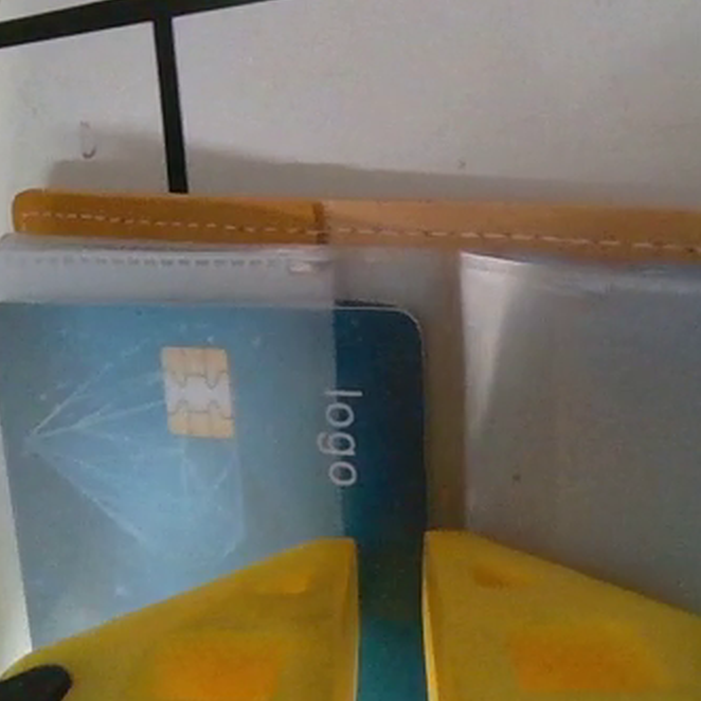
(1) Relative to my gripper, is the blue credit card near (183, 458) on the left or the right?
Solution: Left for the blue credit card near (183, 458).
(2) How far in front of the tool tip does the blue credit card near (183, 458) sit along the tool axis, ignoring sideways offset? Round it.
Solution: Something like 1 centimeter.
